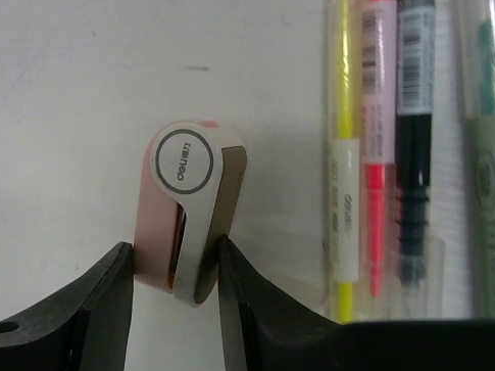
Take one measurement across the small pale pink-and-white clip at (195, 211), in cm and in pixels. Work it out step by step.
True size ≈ 3.5 cm
Edges: (139, 197), (232, 221)
Size in pixels = √((232 − 139)² + (221 − 197)²) = 96 px
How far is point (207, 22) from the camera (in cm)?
14.9
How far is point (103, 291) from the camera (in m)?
0.095
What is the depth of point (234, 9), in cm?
14.4
